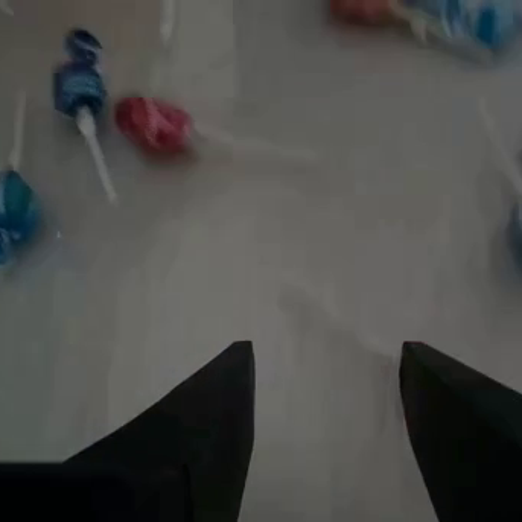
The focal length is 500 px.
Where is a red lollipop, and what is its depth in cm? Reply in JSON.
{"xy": [154, 122], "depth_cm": 18.6}
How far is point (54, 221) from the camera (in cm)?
18.0
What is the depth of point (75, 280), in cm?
16.9
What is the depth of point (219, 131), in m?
0.21
